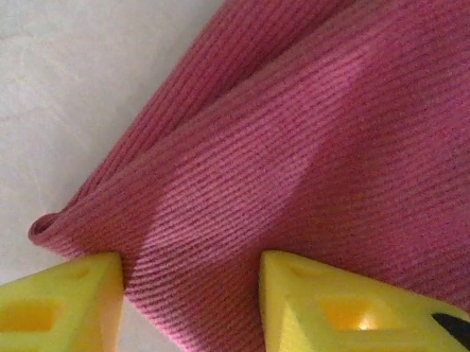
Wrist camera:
need to line the fingers up with the red ribbed cloth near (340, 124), which way, left or right?
right

